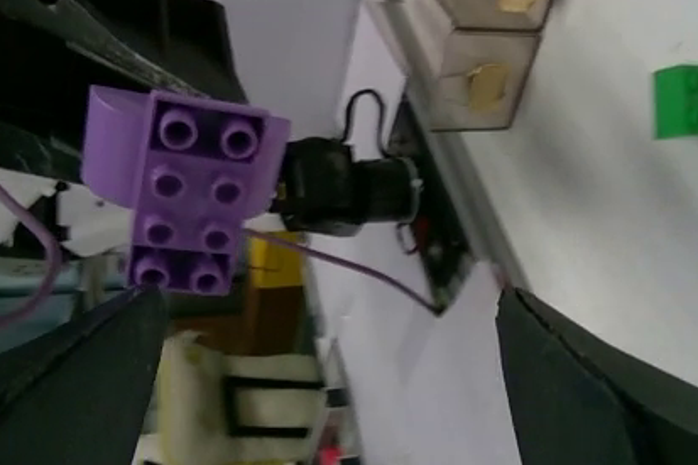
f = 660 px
1. The purple lego — depth?
7.1 in
2. The gripper tips — how far from the green brick?
8.7 in
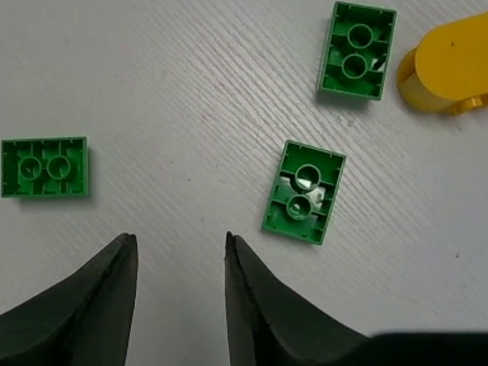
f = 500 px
3. The green brick at (306, 183) — depth?
10.3 in
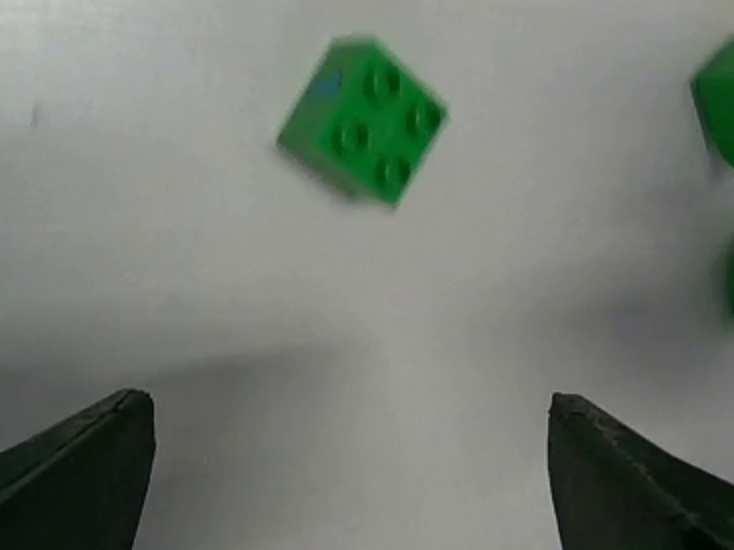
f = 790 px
4. The green lego at (365, 123) — depth?
7.6 in
